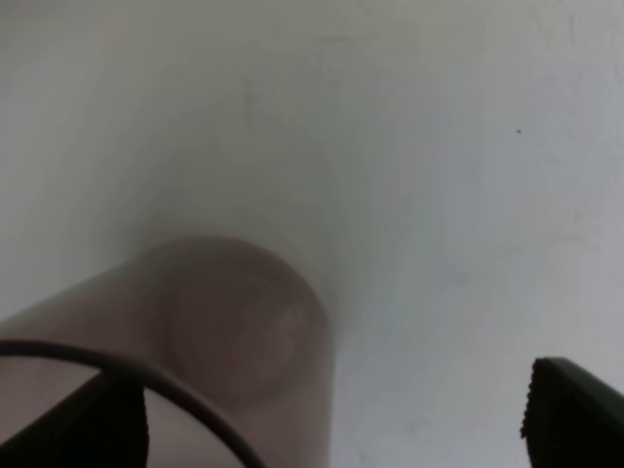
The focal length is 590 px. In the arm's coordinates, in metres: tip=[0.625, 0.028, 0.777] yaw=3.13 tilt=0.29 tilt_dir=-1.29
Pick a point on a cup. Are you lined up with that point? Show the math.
Cup: at (244, 336)
Spot straight below the gripper: (340, 332)
Offset right in the picture ≈ -0.027 m
Offset up in the picture ≈ -0.002 m
Picture right, in the arm's axes = (cos(yaw), sin(yaw)) = (cos(3.13), sin(3.13)) = (-1.000, 0.012)
Picture up, in the arm's axes = (-sin(yaw), cos(yaw)) = (-0.012, -1.000)
Move = offset right * picture right + offset up * picture up = -0.027 * (-1.000, 0.012) + (-0.002) * (-0.012, -1.000) = (0.027, 0.002) m
Target = tip + move = (0.625, 0.028) + (0.027, 0.002) = (0.652, 0.030) m
Distance to move = sqrt(0.027^2 + 0.002^2) = 0.027 m
Lined up (within 0.02 m)? 0.027 >= 0.02, so no
